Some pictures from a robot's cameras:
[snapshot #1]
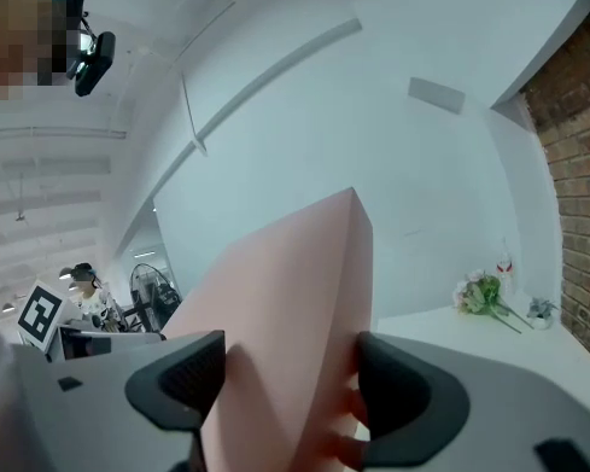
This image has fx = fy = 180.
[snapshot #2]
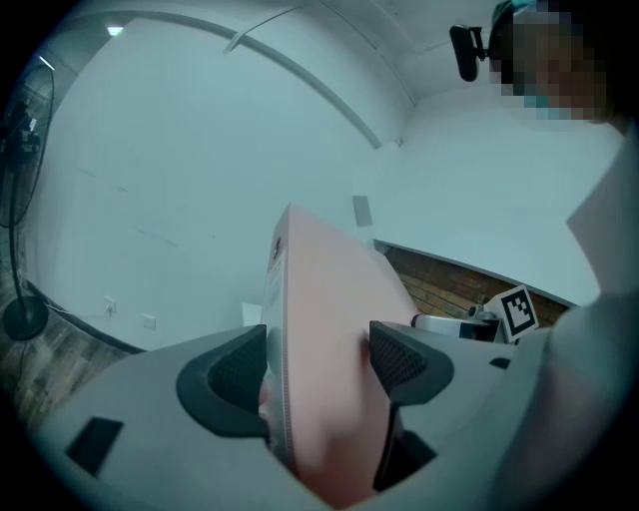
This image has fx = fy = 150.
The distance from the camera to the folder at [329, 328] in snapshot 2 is 0.09 metres.
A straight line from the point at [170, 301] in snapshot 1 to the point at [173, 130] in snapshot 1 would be 1.51 metres long.
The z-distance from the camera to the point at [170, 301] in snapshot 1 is 1.37 metres.
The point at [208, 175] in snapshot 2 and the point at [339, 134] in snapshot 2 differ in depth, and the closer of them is the point at [208, 175] in snapshot 2.
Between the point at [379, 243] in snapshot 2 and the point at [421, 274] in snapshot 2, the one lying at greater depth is the point at [379, 243] in snapshot 2.
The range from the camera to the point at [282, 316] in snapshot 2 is 0.08 metres.
